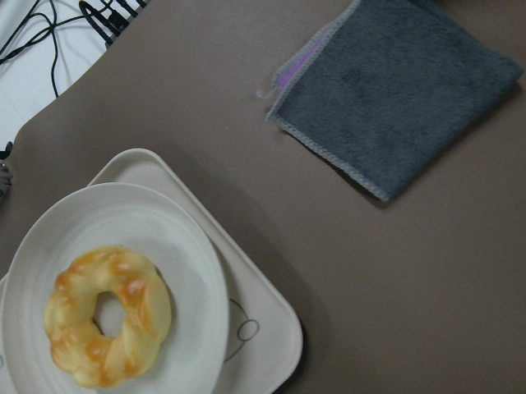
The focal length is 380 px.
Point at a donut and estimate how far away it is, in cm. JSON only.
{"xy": [99, 360], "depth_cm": 27.7}
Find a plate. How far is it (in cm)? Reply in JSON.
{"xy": [132, 217], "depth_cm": 31.4}
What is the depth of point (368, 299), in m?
0.260
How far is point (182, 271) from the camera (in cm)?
29.6
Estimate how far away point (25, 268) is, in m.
0.326
